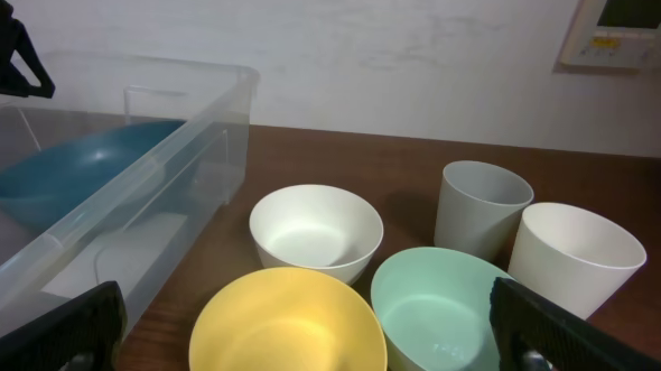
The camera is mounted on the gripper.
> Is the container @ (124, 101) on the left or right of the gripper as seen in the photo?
left
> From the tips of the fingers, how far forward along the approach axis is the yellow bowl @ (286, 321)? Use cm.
13 cm
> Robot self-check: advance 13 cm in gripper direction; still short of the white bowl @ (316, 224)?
yes
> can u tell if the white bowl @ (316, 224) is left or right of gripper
right
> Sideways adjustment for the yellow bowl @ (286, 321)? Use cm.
1 cm left
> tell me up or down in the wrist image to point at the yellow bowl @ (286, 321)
down
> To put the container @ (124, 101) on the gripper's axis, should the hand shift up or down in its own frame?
down
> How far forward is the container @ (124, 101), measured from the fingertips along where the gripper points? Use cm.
38 cm
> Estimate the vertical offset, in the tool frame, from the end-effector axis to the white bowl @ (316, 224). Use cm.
14 cm down
